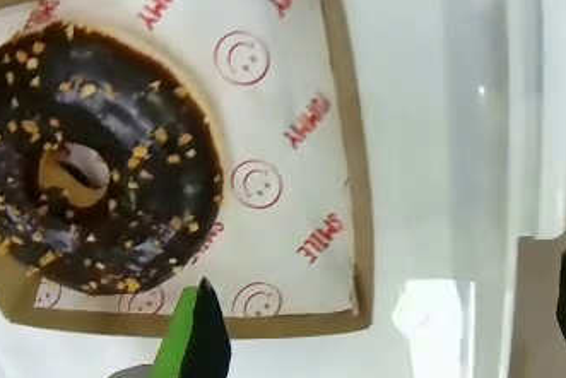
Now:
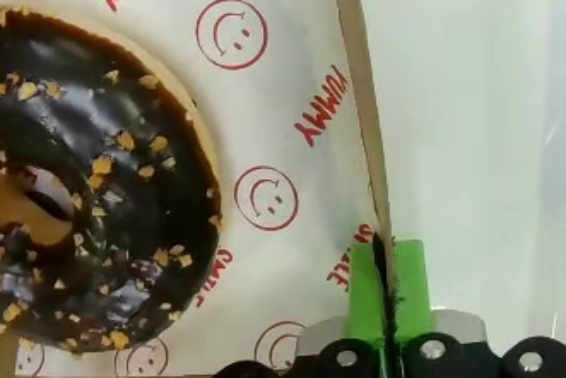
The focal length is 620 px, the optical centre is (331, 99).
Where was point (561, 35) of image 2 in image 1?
[453, 67]
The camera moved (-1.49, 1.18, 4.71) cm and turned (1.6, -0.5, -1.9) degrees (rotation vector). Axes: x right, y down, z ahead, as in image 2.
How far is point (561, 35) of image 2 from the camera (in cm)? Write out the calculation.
Match in image 1: (453, 67)
Lens distortion: too large to triangulate
Depth by eye: about 13.7 cm
